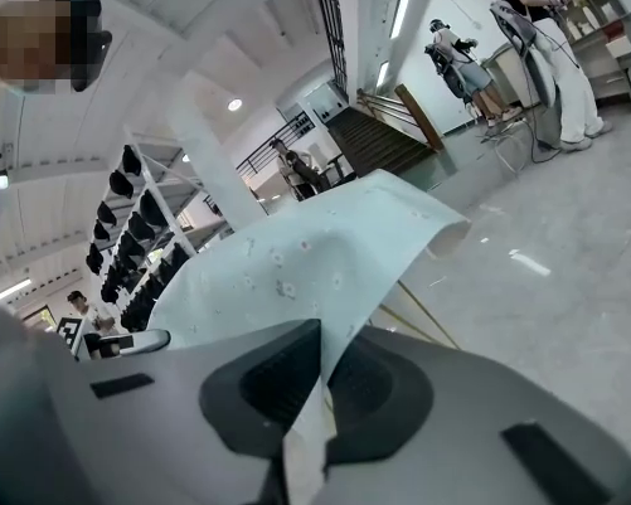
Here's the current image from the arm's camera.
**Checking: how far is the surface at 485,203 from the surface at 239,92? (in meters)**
~8.602 meters

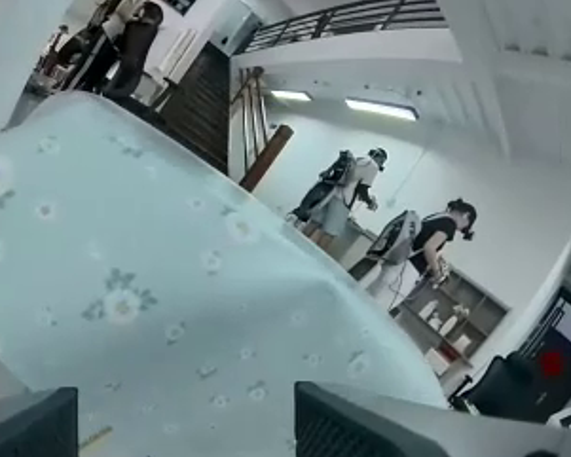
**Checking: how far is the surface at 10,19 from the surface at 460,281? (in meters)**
~3.751 meters

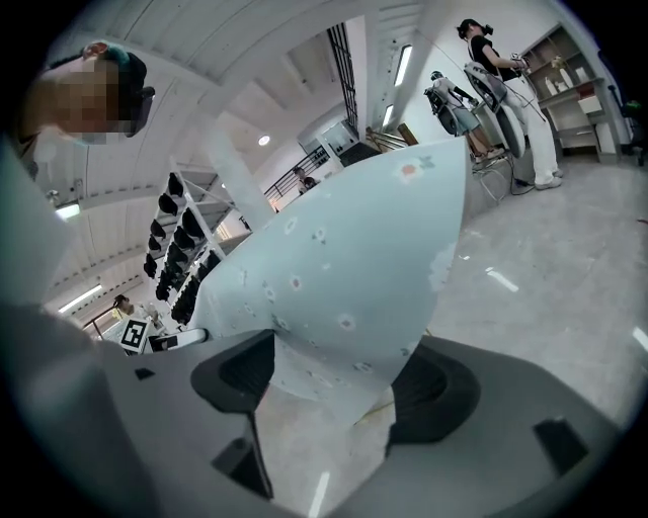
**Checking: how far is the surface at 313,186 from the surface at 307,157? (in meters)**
~6.262 meters

